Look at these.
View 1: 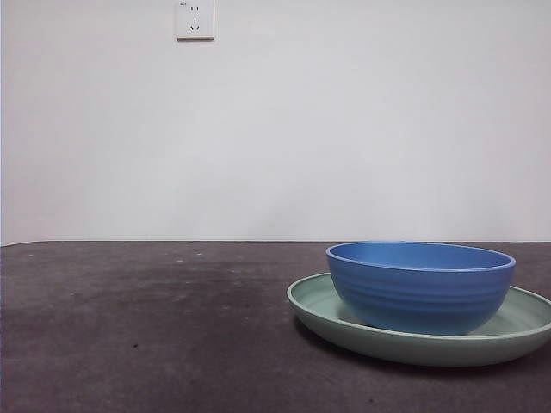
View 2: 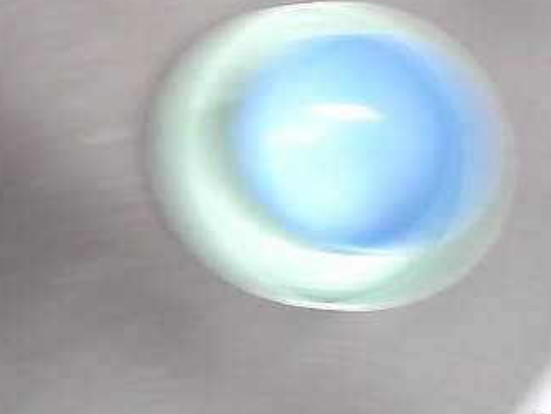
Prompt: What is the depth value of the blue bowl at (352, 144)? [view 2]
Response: About 0.487 meters.

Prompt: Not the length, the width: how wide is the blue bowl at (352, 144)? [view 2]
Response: About 0.140 meters.

